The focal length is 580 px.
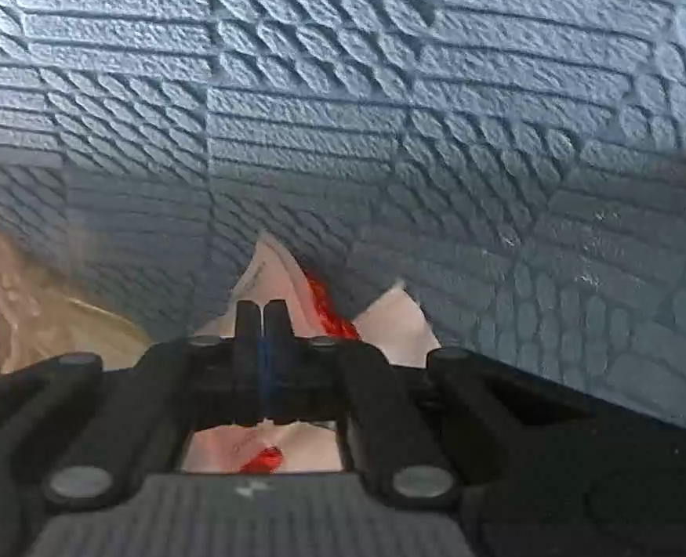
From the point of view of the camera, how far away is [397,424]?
7.5cm

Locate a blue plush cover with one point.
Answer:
[324, 5]

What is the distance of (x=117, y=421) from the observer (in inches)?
2.71

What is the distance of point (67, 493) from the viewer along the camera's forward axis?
5.3 cm

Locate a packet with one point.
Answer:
(269,275)

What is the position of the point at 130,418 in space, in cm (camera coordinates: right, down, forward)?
(-2.6, 1.9, 7.0)

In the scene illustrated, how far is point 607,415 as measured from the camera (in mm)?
71

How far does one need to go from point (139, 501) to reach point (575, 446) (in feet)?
0.163

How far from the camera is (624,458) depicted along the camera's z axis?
0.063 meters

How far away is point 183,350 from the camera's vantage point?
9.5cm

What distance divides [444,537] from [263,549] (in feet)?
0.058

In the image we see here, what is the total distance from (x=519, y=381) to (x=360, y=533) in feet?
0.134

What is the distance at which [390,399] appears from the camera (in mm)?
82

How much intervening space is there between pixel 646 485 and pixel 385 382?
0.042 m

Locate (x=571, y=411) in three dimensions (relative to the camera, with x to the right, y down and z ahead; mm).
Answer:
(32, 19, 76)

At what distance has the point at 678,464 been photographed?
6.1 cm
